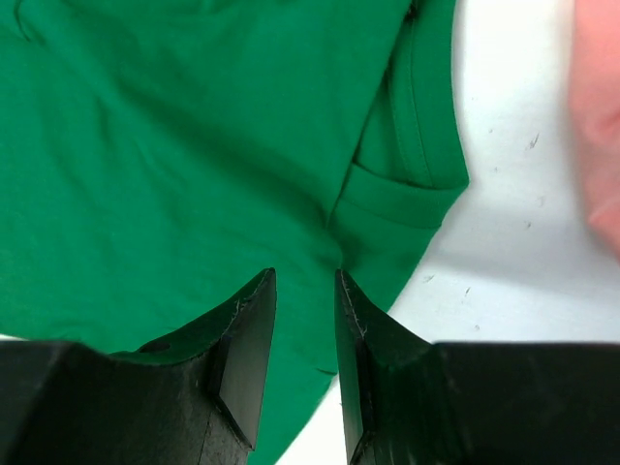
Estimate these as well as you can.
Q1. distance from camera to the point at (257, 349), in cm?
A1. approx. 10.4 cm

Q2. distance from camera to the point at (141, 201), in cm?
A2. approx. 21.0 cm

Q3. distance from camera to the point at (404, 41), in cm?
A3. approx. 15.5 cm

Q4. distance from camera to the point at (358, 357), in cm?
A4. approx. 6.9 cm

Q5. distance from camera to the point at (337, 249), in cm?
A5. approx. 17.7 cm

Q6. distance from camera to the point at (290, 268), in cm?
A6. approx. 20.2 cm

